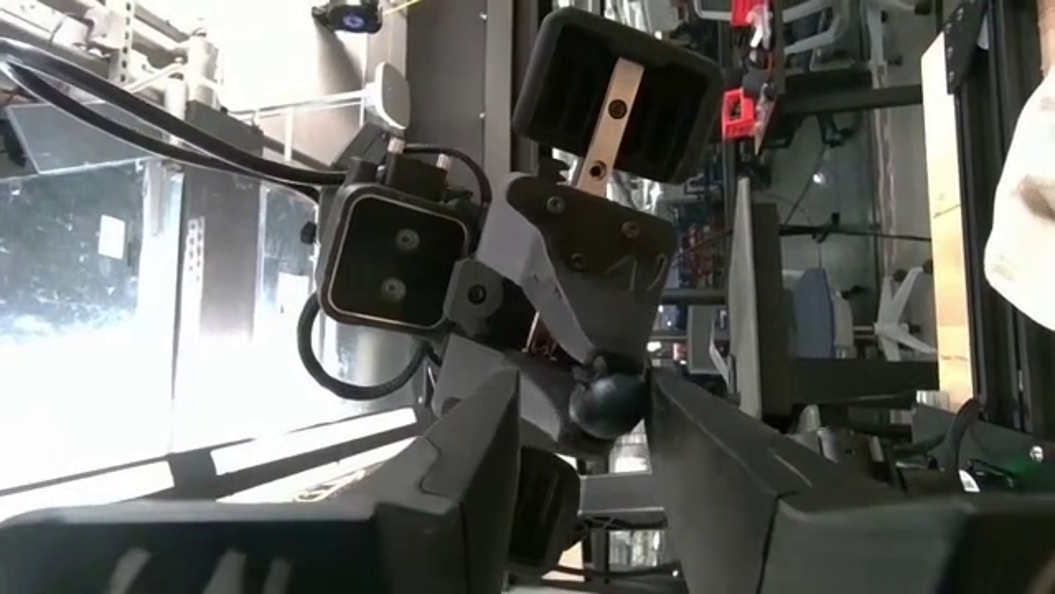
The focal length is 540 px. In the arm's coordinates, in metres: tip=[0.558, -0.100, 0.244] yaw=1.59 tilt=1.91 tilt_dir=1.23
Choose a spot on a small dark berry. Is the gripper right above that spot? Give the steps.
Small dark berry: pixel (610, 398)
Going straight down, the gripper lands at: (590, 387)
Error right in the picture ~ -0.006 m (measured parallel to the ground, though from here the point appears right of the landing spot)
Error up in the picture ~ 0.000 m
Picture right, in the arm's axes = (cos(yaw), sin(yaw)) = (cos(1.59), sin(1.59)) = (-0.019, 1.000)
Picture up, in the arm's axes = (-sin(yaw), cos(yaw)) = (-1.000, -0.019)
Move = error right * picture right + error up * picture up = -0.006 * (-0.019, 1.000) + 0.000 * (-1.000, -0.019) = (0.000, -0.006) m
Target = tip + move = (0.558, -0.100) + (0.000, -0.006) = (0.558, -0.106) m
Distance to move = sqrt(0.000**2 + (-0.006)**2) = 0.006 m
Lined up (within 0.02 m)? 0.006 < 0.02, so yes
